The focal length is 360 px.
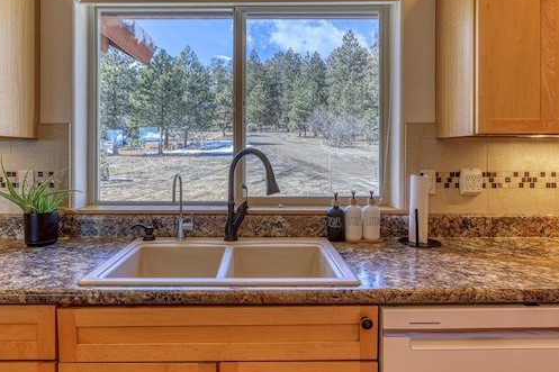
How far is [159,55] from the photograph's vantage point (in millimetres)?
1787

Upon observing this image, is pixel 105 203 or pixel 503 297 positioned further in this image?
pixel 105 203

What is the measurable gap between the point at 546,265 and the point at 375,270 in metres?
0.60

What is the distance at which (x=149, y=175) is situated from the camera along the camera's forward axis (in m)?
1.83

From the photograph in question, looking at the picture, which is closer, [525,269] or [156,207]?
[525,269]

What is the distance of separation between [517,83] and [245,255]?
1.28m

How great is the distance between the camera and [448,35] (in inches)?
60.4

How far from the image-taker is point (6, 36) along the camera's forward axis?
4.68ft

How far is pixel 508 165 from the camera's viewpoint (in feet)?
5.49

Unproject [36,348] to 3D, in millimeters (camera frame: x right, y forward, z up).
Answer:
(-689, 1031, -460)

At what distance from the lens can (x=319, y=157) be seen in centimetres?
182

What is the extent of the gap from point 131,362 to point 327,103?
4.48ft

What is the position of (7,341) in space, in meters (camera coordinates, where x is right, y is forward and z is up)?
(-0.77, 1.03, -0.44)

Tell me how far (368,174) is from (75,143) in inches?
56.6

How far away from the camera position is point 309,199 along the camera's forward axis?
181cm

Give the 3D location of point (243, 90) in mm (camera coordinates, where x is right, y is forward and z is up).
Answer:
(-182, 1773, 484)

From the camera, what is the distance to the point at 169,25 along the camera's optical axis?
5.87ft

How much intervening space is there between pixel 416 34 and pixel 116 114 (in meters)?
1.53

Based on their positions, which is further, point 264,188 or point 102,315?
point 264,188

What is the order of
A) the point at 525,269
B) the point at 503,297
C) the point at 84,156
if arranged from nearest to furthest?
the point at 503,297
the point at 525,269
the point at 84,156

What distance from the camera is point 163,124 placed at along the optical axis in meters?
1.81

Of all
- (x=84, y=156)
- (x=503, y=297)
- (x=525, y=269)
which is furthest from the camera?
(x=84, y=156)

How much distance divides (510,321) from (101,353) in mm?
1158
